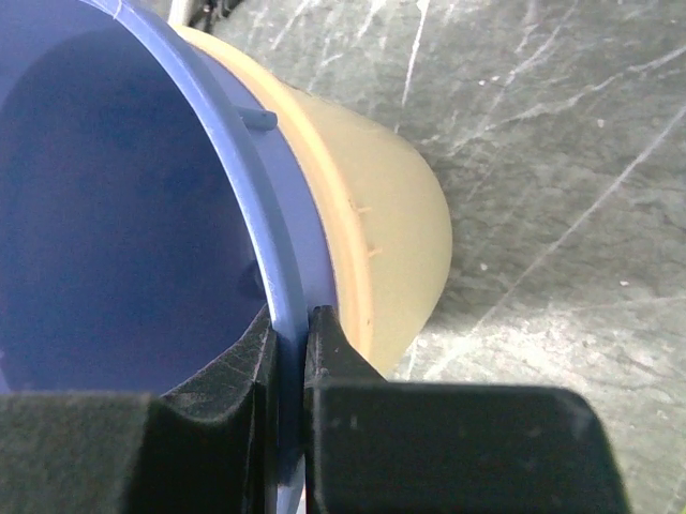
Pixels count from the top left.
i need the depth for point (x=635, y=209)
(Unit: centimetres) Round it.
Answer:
Roughly 31 centimetres.
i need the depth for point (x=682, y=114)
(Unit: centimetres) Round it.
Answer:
Roughly 29 centimetres.
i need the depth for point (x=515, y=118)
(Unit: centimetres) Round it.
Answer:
Roughly 35 centimetres.
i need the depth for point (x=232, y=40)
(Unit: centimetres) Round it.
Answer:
Roughly 57 centimetres.
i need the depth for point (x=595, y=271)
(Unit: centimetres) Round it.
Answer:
Roughly 33 centimetres.
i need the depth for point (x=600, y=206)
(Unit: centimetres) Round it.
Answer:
Roughly 32 centimetres.
